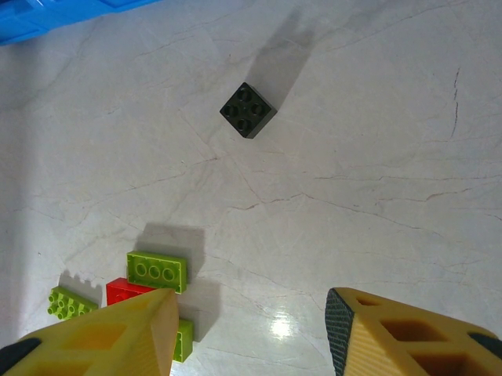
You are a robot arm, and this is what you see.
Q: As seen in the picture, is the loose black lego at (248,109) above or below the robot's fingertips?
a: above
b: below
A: a
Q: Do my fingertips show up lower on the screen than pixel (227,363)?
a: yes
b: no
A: b
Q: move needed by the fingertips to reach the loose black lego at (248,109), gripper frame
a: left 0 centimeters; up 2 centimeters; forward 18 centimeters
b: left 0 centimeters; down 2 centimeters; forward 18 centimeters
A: a
